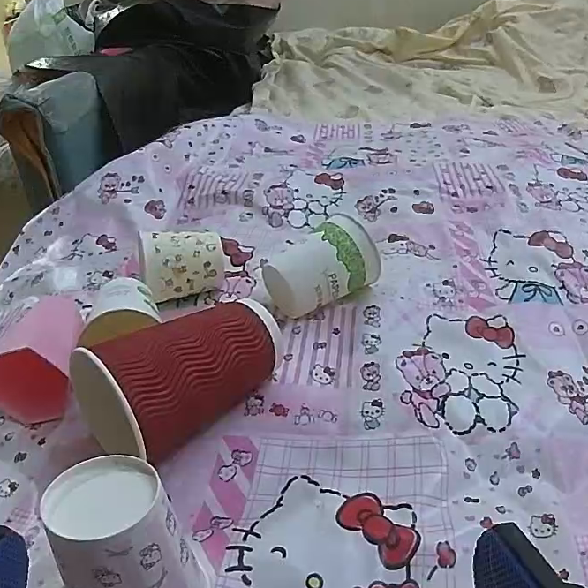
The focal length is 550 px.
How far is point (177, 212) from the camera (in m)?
0.66
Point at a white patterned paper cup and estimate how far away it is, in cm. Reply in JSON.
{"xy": [137, 582], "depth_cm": 20.9}
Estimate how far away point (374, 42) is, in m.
1.39
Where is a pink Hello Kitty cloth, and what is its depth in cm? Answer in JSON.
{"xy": [583, 350], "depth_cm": 36.6}
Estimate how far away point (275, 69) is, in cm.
132.0
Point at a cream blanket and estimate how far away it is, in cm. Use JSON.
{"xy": [573, 56], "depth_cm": 110.4}
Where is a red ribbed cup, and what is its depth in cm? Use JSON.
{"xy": [151, 387], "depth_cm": 31.2}
